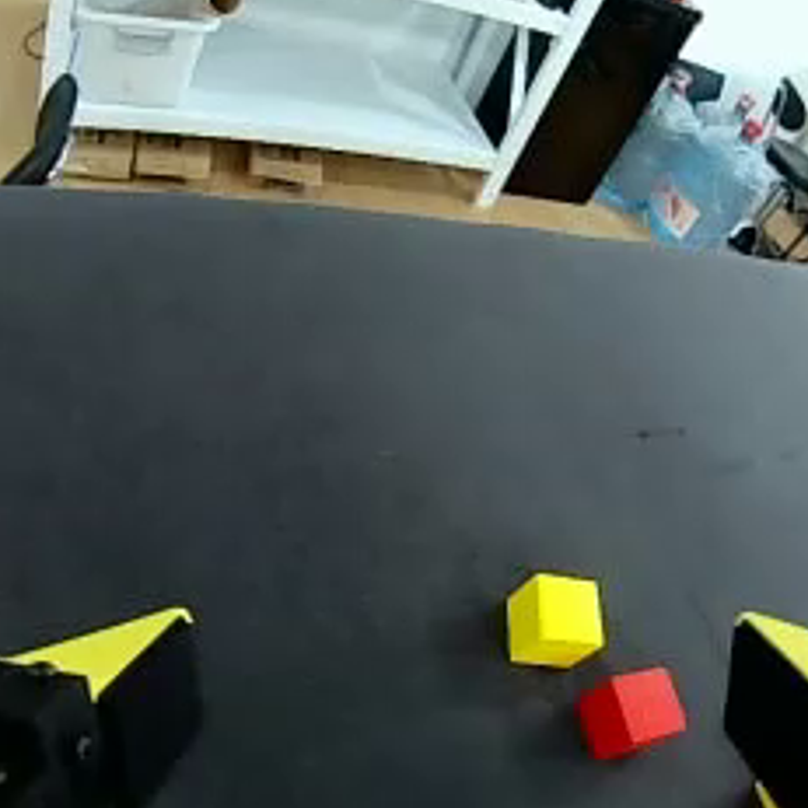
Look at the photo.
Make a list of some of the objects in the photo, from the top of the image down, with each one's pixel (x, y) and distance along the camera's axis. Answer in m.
white plastic bin: [117, 57], 1.311 m
white metal shelf: [246, 85], 1.650 m
yellow cube: [554, 620], 0.289 m
red cube: [631, 711], 0.272 m

